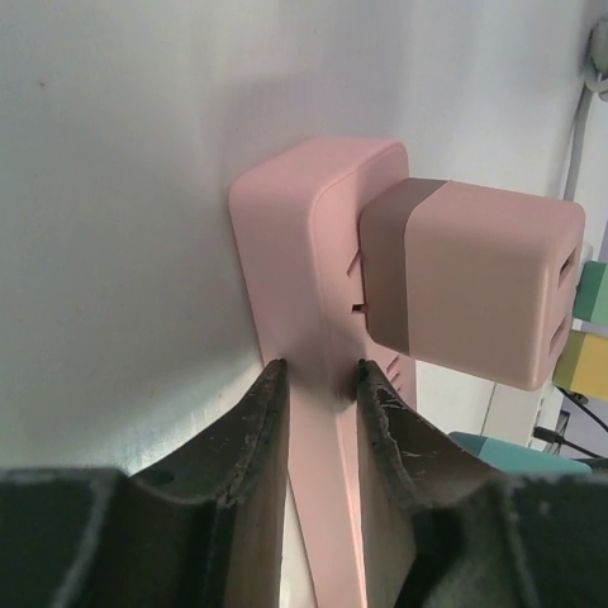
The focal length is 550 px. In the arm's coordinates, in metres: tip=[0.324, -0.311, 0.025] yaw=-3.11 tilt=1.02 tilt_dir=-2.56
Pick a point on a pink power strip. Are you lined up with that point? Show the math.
Pink power strip: at (297, 199)
Going straight down, the gripper lands at: (273, 353)
Offset right in the picture ~ -0.013 m, ignoring height (the point only appears right of the landing spot because of the viewpoint)
Offset up in the picture ~ 0.050 m
Picture right, in the arm's axes = (cos(yaw), sin(yaw)) = (cos(-3.11), sin(-3.11)) = (-1.000, -0.032)
Picture up, in the arm's axes = (-sin(yaw), cos(yaw)) = (0.032, -1.000)
Move = offset right * picture right + offset up * picture up = -0.013 * (-1.000, -0.032) + 0.050 * (0.032, -1.000) = (0.015, -0.050) m
Target = tip + move = (0.324, -0.311) + (0.015, -0.050) = (0.339, -0.361) m
Length of the move = sqrt(0.015**2 + (-0.050)**2) = 0.052 m
Lined up (within 0.02 m)? 0.052 >= 0.02, so no
